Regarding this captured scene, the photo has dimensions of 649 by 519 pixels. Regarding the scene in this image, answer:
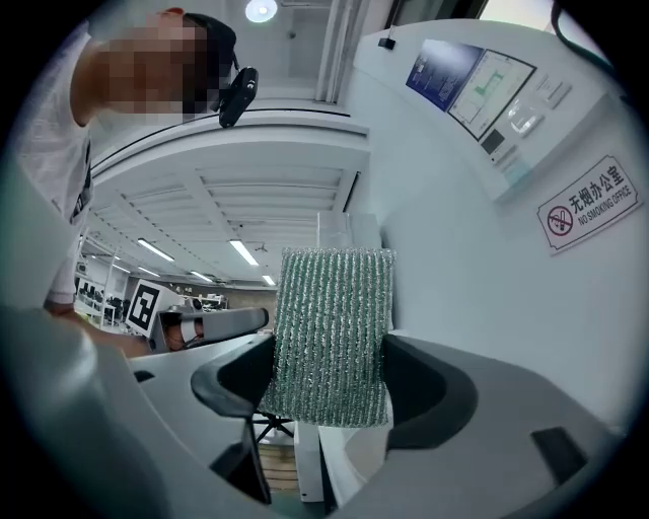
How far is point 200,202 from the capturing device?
1.646 m

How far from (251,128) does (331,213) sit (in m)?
1.216

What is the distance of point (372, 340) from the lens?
8.1cm

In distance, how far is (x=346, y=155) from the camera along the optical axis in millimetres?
1194

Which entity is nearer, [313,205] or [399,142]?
[399,142]

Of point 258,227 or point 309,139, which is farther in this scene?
point 258,227

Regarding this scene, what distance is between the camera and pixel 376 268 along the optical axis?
9.8 centimetres

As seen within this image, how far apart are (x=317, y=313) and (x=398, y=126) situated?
1.146 metres

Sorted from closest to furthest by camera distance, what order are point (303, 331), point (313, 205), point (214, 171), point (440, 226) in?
point (303, 331) → point (440, 226) → point (214, 171) → point (313, 205)

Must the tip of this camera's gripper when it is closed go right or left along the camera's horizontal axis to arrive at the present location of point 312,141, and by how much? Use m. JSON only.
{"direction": "left", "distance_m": 0.107}

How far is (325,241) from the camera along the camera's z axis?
0.805 metres

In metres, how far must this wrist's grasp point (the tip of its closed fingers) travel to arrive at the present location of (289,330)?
0.027

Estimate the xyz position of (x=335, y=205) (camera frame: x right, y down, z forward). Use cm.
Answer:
(12.5, -77.0, 212.9)

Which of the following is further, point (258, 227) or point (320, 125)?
point (258, 227)

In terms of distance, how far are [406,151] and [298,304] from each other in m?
0.955

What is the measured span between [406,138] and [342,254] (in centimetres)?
96.5

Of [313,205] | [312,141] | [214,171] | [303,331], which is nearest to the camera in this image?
[303,331]

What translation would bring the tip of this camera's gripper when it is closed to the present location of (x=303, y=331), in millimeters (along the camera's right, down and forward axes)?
(-7, -9, -21)

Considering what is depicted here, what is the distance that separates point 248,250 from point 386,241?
2.489 metres

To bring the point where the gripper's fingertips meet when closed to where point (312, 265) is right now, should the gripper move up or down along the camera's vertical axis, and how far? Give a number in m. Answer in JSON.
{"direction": "up", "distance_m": 0.049}

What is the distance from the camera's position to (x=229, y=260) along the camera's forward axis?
12.228 ft

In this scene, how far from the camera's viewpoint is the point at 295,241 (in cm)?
309.9

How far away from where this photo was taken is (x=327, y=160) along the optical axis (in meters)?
1.244

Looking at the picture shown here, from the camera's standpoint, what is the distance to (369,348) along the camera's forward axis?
0.079 m

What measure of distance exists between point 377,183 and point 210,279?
6.105 m

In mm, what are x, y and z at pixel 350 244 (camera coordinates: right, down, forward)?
(129, -75, 812)

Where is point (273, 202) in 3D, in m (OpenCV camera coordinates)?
(-0.763, -0.812, 2.059)
